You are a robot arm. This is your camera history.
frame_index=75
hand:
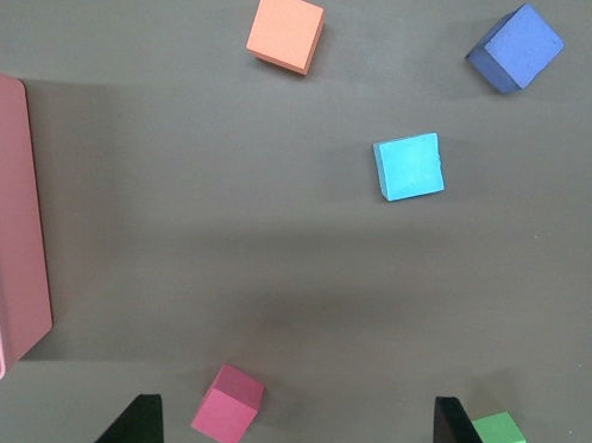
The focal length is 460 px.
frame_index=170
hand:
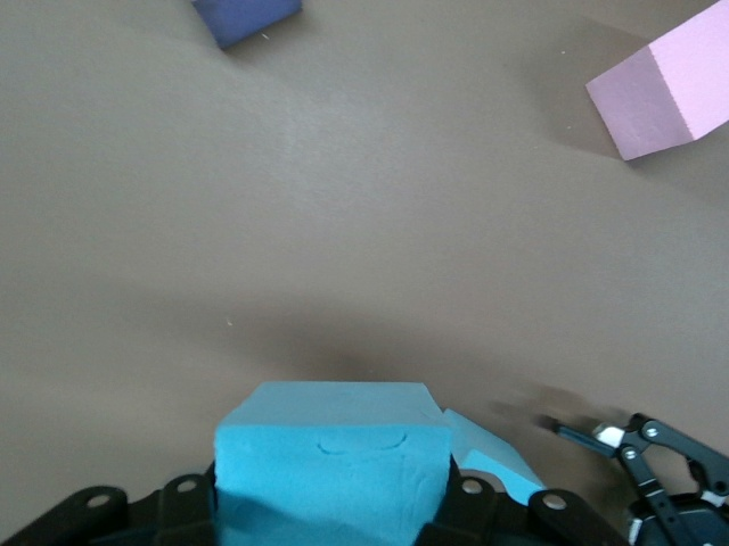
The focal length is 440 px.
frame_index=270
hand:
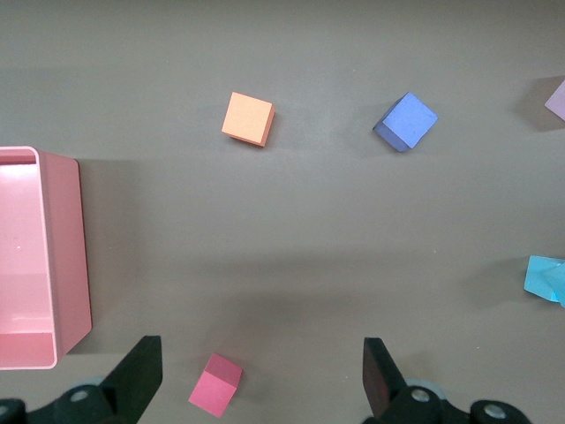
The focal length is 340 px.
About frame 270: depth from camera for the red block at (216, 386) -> approximately 53.8 centimetres
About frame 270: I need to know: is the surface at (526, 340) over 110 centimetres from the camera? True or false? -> false
